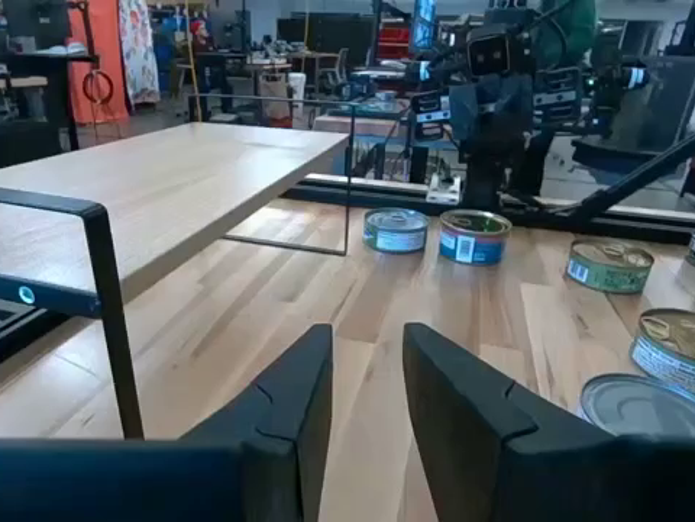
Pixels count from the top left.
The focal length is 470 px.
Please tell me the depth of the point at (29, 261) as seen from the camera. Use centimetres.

19.9 cm

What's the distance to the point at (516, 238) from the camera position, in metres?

0.657 m

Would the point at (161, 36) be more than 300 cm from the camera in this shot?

yes

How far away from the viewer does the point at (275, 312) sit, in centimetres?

44.9 cm

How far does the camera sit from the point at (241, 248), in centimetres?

58.6 cm

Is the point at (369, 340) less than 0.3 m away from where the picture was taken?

no

